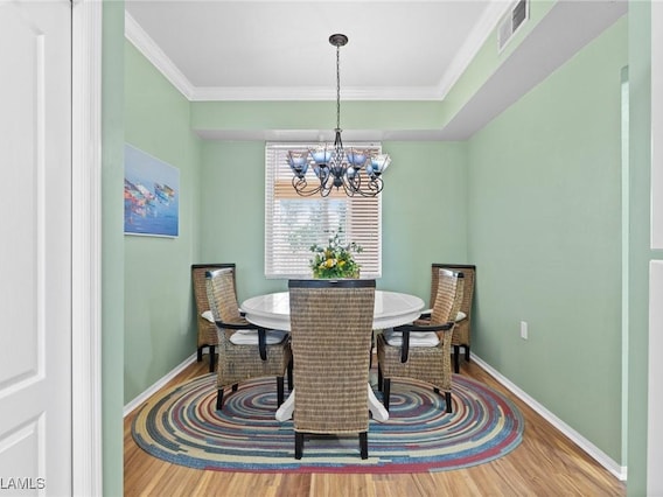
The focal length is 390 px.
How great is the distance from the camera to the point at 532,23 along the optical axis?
2089 mm

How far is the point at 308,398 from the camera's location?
203 cm

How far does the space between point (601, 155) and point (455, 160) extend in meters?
2.26

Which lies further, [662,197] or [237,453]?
[237,453]

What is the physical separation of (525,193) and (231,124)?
2.76 m

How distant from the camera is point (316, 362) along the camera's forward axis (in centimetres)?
199

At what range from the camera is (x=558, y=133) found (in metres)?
2.50

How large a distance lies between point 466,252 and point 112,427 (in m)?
3.81

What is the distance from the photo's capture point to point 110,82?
1.24 meters

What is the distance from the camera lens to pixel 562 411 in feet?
7.98

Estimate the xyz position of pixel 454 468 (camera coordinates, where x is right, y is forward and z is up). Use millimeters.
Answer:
(643, 2033, -1148)

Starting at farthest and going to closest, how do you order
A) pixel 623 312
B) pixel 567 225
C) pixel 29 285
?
pixel 567 225 → pixel 623 312 → pixel 29 285

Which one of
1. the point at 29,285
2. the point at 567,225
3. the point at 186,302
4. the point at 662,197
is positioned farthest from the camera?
the point at 186,302

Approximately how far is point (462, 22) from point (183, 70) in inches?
90.9

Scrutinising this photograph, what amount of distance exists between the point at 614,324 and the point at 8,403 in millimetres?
2467

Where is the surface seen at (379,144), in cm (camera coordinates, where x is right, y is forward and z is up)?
(53, 429, 115)

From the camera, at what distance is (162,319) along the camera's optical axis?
328 cm

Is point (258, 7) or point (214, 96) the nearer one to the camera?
point (258, 7)

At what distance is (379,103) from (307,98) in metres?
0.72

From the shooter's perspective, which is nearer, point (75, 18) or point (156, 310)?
point (75, 18)

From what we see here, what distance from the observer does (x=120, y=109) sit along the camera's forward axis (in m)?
1.33

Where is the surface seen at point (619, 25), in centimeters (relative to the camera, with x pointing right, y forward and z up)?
(143, 193, 111)

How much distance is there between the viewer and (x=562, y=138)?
2458 millimetres
